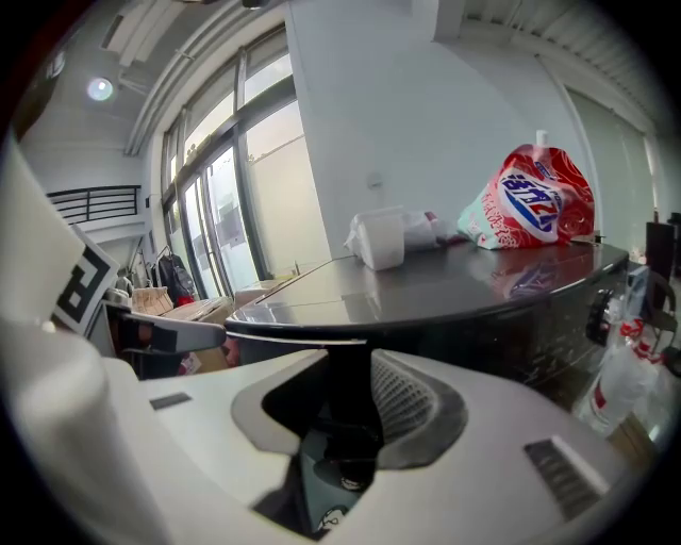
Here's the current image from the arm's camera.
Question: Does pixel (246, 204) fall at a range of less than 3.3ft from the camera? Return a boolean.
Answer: False

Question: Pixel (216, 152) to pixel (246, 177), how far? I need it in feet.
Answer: About 2.5ft

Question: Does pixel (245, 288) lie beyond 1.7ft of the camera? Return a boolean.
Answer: True

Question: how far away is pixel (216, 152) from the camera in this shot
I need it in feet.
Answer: About 4.7ft

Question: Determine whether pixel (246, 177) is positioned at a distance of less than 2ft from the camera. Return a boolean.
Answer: False

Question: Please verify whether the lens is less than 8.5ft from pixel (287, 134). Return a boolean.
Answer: True

